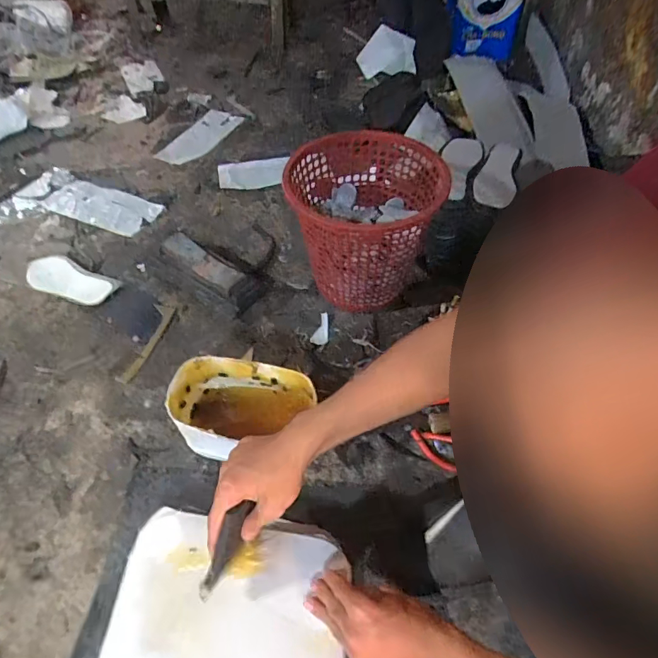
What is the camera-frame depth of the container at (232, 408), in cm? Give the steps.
Edge pixels: (165, 401), (317, 401)
Actual size across the line of sight ~ 22.1 cm
Size in the image = 317 - 165 = 152 px
Focal length ~ 440 px
Distance from the camera = focal length * actual size / size in the image = 440 * 22.1 / 152 = 64.0 cm
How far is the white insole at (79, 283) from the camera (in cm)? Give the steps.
Edge pixels: (27, 265), (112, 293)
Actual size across the line of sight ~ 18.3 cm
Size in the image = sqrt((112 - 27)**2 + (293 - 265)**2) = 89 px
Distance from the camera = focal length * actual size / size in the image = 440 * 18.3 / 89 = 90.5 cm
